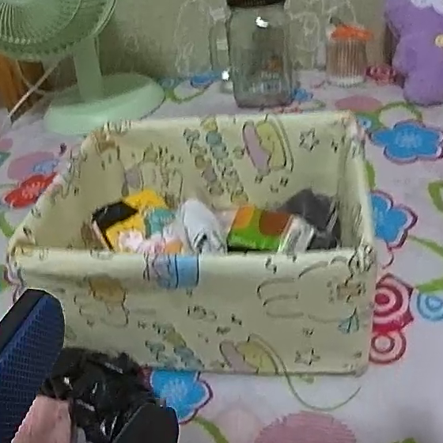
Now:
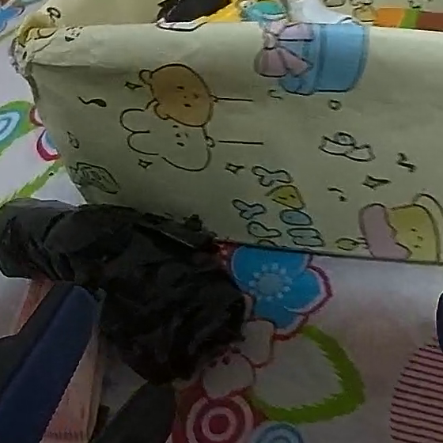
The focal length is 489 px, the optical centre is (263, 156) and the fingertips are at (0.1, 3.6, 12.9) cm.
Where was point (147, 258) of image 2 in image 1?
[96, 379]
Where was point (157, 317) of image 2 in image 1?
[104, 413]
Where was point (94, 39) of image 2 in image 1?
[55, 259]
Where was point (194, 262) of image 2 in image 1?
[125, 380]
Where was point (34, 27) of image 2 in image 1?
[18, 246]
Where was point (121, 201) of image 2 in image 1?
[78, 344]
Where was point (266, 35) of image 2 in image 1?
[147, 262]
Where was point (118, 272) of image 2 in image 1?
[79, 388]
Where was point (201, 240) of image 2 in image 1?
[128, 367]
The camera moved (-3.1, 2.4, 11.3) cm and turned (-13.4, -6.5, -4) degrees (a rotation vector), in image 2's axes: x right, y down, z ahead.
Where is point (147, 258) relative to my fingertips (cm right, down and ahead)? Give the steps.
Same point in image 1: (96, 379)
Lens distortion: too large to triangulate
Depth ≈ 14.9 cm
Right of the camera ≈ -3.7 cm
Down from the camera ≈ 3.2 cm
Offset = (right, down, depth) - fingertips = (-3.7, 3.2, 14.9) - (0.1, 3.6, 12.9) = (-3.8, -0.4, 2.0) cm
Would closing now pinch that exact spot? no
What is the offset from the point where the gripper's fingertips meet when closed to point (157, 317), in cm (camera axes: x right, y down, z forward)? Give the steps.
Same point in image 1: (104, 413)
Lens distortion: too large to triangulate
Depth ≈ 14.4 cm
Right of the camera ≈ -3.3 cm
Down from the camera ≈ 5.0 cm
Offset = (right, down, depth) - fingertips = (-3.3, 5.0, 14.4) - (0.1, 3.6, 12.9) = (-3.4, 1.4, 1.5) cm
Would closing now pinch that exact spot? maybe
